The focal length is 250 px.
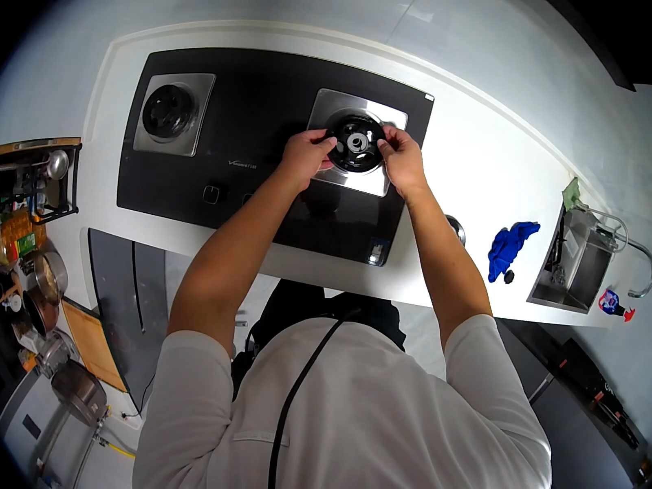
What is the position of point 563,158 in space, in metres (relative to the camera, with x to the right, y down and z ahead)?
(0.767, -0.298, 0.498)

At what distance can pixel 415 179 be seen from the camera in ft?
1.346

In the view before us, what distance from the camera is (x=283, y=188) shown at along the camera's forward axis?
0.384 metres

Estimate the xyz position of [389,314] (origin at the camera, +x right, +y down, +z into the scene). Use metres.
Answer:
(0.191, 0.212, 0.725)

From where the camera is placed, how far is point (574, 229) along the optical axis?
749 millimetres

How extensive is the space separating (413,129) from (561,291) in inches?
49.19

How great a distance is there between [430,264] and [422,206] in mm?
99

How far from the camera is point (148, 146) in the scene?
0.460 m

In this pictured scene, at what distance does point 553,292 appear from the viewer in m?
0.875

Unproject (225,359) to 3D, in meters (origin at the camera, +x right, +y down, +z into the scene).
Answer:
(-0.116, 0.127, 0.245)

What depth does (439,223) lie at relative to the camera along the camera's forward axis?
381mm

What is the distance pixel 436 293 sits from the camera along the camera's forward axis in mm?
379

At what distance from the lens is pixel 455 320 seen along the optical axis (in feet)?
1.098

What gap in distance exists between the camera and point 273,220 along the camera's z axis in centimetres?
37.9

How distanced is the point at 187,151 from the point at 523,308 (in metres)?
1.151
